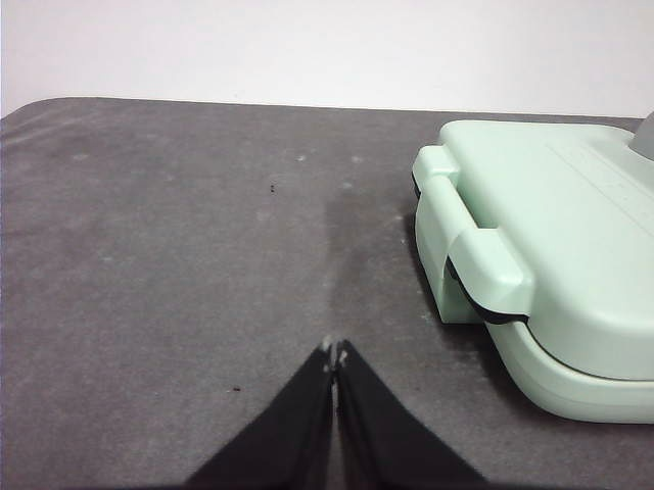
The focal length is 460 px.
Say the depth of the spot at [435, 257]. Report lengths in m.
Roughly 0.293 metres from the viewpoint.

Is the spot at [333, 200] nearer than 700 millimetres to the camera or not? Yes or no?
yes

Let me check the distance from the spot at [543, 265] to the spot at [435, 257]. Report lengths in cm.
My estimate is 8.4 centimetres.

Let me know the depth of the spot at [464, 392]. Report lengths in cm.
Looks like 26.0 centimetres.

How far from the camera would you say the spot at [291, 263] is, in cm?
Its depth is about 35.5 centimetres.

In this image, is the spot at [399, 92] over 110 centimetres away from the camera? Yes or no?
no

